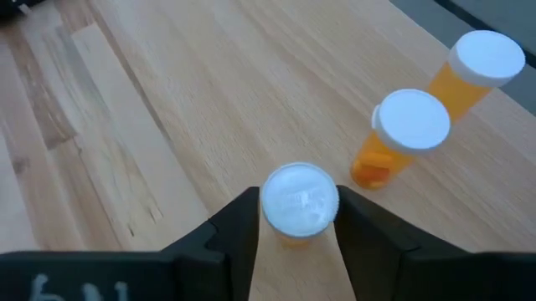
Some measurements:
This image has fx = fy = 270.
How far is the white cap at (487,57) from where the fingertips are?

roughly 0.097 meters

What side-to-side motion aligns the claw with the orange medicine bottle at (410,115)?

right by 0.041 meters

